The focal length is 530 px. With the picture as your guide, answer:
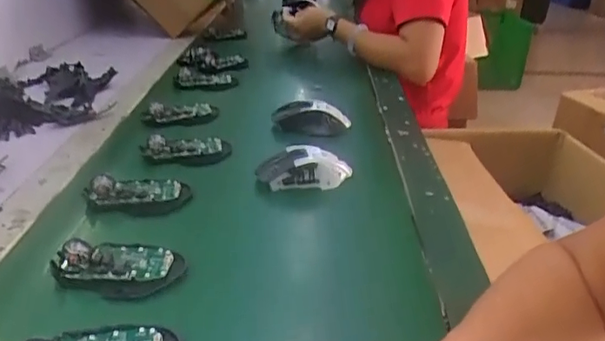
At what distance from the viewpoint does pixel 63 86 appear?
95.3 cm

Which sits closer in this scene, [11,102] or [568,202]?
[11,102]

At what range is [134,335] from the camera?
0.408 m

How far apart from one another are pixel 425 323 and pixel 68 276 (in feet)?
1.628

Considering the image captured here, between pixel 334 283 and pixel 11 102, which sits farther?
pixel 11 102

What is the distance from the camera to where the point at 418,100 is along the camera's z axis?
1144mm

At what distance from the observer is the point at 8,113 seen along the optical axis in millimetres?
848

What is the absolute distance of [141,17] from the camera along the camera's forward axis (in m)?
1.263

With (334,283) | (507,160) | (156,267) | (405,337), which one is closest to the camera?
(156,267)

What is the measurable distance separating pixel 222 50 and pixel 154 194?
24.60 inches

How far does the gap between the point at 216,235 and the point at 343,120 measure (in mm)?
274

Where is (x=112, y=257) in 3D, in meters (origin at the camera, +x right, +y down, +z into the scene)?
(-0.176, 0.080, 0.492)

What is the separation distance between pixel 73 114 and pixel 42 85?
172 millimetres

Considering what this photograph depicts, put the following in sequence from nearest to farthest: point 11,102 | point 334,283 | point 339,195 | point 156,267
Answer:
1. point 156,267
2. point 339,195
3. point 334,283
4. point 11,102

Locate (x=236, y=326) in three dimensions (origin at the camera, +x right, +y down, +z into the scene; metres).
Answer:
(-0.088, 0.208, 0.709)

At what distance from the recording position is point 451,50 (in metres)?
1.071

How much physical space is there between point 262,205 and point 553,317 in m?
0.357

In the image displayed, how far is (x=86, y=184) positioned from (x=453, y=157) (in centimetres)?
67.5

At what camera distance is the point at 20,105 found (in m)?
0.848

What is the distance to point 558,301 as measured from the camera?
13.49 inches

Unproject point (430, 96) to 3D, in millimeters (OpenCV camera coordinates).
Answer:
(283, -164, 1176)

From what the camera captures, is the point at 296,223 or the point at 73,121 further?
the point at 73,121

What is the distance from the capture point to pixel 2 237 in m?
0.532
